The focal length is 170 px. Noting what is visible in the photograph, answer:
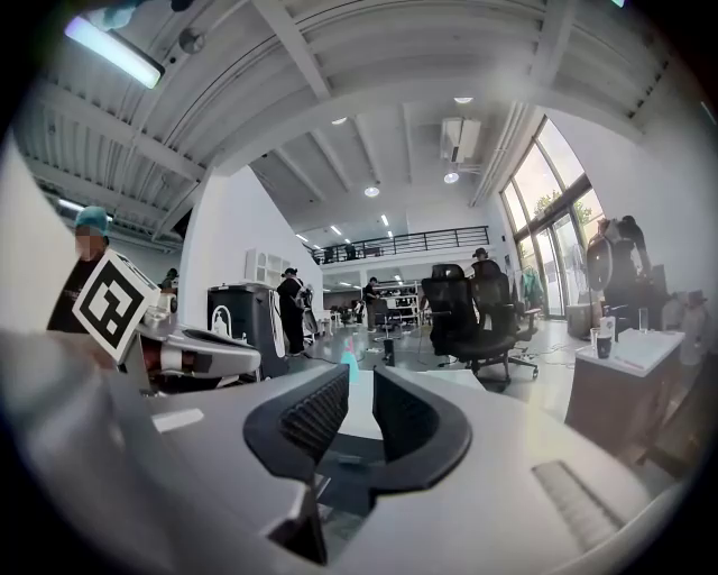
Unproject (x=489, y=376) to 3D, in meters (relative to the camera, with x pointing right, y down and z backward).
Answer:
(1.197, 0.884, -1.252)

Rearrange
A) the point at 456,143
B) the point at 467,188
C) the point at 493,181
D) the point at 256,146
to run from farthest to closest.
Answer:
the point at 467,188
the point at 493,181
the point at 456,143
the point at 256,146

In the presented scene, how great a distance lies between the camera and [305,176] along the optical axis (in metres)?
5.74

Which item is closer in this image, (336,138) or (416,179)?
(336,138)

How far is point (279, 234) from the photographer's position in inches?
143.26

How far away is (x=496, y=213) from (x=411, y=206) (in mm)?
3377

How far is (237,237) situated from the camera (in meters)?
2.49

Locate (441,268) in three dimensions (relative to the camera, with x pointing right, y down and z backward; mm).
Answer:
(751, -136, -1525)

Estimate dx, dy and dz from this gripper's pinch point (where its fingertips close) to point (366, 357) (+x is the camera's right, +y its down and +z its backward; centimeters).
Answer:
(6.1, 111.3, -240.6)

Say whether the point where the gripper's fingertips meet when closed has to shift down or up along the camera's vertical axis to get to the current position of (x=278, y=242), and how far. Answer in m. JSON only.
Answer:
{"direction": "up", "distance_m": 0.999}

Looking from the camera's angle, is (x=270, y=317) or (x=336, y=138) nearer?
(x=270, y=317)

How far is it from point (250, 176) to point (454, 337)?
4260 millimetres

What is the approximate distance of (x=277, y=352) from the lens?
5.405 ft

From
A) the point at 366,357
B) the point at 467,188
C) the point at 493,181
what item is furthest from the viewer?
the point at 467,188

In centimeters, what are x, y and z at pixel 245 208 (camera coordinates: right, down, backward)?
(-220.0, -140.1, -263.3)

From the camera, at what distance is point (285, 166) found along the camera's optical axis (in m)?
5.14

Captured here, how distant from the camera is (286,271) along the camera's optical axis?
9.670 feet

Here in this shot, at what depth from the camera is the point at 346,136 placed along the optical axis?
4.41m

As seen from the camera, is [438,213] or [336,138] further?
[438,213]

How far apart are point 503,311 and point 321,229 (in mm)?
8342

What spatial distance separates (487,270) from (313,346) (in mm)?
3267

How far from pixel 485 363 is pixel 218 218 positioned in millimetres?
4095

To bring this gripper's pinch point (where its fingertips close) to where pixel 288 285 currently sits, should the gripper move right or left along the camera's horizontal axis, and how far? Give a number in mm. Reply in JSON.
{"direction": "left", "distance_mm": 1207}

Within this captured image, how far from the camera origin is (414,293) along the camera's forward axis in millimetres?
6555

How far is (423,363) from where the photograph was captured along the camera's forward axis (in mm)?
2067

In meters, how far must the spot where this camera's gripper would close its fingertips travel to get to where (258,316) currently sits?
1.70

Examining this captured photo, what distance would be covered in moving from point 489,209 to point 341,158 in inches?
229.92
